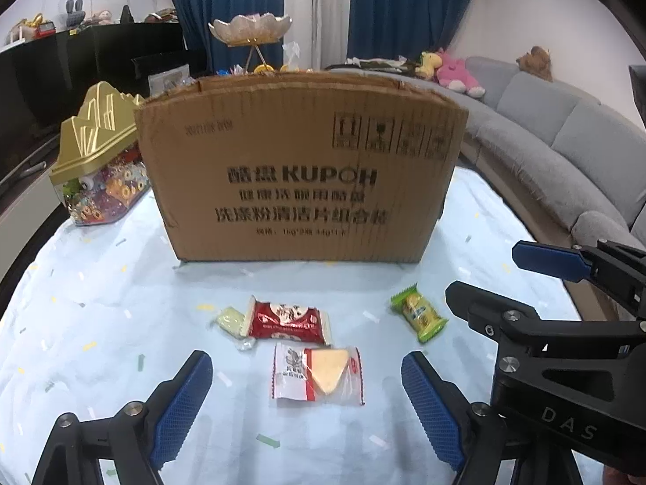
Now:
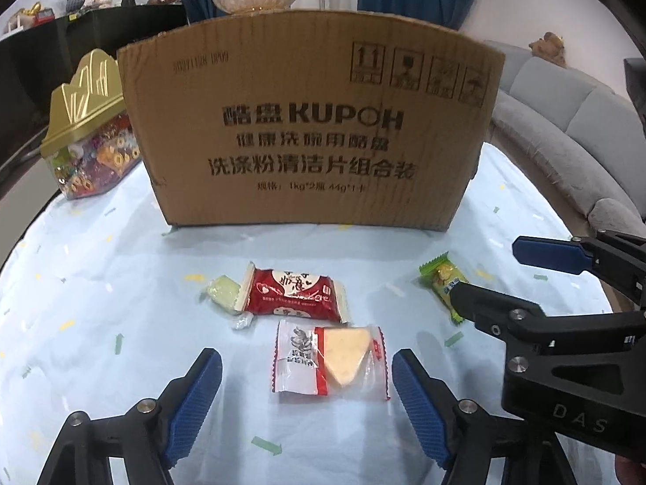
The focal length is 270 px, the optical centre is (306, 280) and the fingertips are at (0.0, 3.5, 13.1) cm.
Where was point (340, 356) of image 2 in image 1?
[324, 371]
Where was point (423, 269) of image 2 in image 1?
[394, 299]
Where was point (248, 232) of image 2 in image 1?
[248, 268]
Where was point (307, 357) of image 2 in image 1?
[298, 372]
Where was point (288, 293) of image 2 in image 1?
[283, 322]
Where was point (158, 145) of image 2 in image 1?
[171, 195]
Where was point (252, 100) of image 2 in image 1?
[252, 163]
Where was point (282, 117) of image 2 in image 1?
[277, 177]
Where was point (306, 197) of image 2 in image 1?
[297, 240]
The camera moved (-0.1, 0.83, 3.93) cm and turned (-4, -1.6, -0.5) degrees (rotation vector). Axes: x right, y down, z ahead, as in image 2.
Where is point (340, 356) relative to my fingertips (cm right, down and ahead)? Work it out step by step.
In image 1: (324, 371)
Lens distortion: too large to triangulate
Depth ≈ 13.2 cm
Right of the camera = (x − centre x) × depth / focal length = (340 − 306) × 13.2 / 270 = 1.7 cm
Down from the camera = (y − centre y) × depth / focal length = (356 − 280) × 13.2 / 270 = 3.7 cm
From the fingertips = (right, down, depth) − fingertips = (1.7, 3.7, 13.2) − (0.0, 3.5, 13.1) = (1.7, 0.2, 0.1) cm
Would the fingertips close on that exact spot? yes
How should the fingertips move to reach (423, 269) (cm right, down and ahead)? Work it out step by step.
In image 1: (394, 299)
Lens distortion: too large to triangulate
Depth ≈ 16.4 cm
Right of the camera ≈ 7.6 cm
Down from the camera ≈ -0.7 cm
From the fingertips = (right, down, depth) − fingertips = (7.6, -0.7, 16.4) − (0.0, 3.5, 13.1) = (7.6, -4.2, 3.3) cm
Would the fingertips close on that exact spot? no
